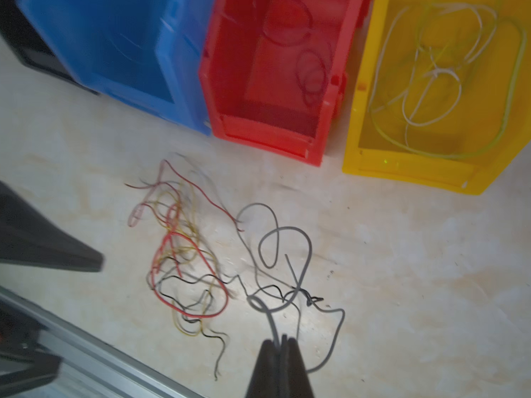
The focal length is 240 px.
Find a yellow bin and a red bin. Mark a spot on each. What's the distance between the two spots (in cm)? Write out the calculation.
Yellow bin: at (448, 112), depth ~ 23.0 cm
Red bin: at (273, 78), depth ~ 26.6 cm
Difference across the image ~ 17.7 cm
Depth difference = 26.6 - 23.0 = 3.6 cm
Distance = sqrt(difference across the image**2 + depth difference**2) = sqrt(17.7**2 + 3.6**2) = 18.1 cm
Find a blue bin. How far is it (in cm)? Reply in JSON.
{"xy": [124, 32], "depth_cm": 27.2}
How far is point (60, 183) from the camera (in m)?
0.343
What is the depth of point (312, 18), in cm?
25.3
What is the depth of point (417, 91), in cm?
23.6
